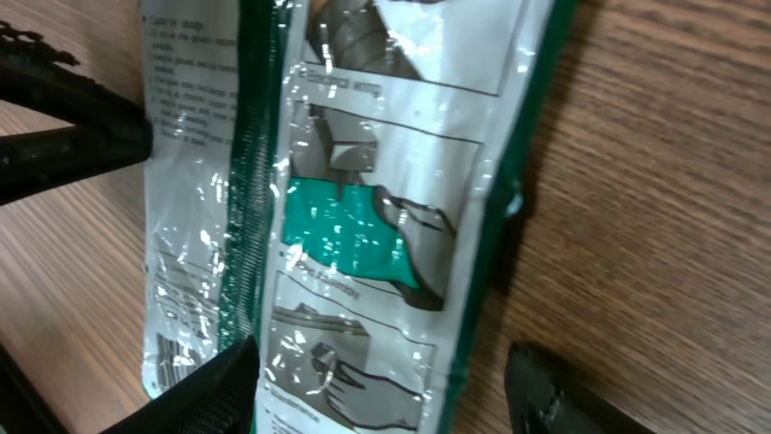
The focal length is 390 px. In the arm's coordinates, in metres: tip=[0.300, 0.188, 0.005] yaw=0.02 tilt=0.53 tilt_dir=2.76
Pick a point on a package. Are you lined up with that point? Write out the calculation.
Package: pixel (333, 187)
Going straight down, the gripper lands at: (386, 353)
Gap right in the image ≈ -0.015 m
Gap up in the image ≈ 0.040 m
Image right, in the arm's axes = (cos(yaw), sin(yaw)) = (cos(0.02), sin(0.02)) = (1.000, 0.020)
Image up, in the arm's axes = (-sin(yaw), cos(yaw)) = (-0.020, 1.000)
Move = gap right · image right + gap up · image up = -0.015 · (1.000, 0.020) + 0.040 · (-0.020, 1.000) = (-0.016, 0.040) m
New position = tip + move = (0.300, 0.188) + (-0.016, 0.040) = (0.284, 0.228) m
Length of the move = √((-0.016)² + 0.040²) = 0.043 m
Lined up (within 0.02 m)? 0.043 ≥ 0.02, so no
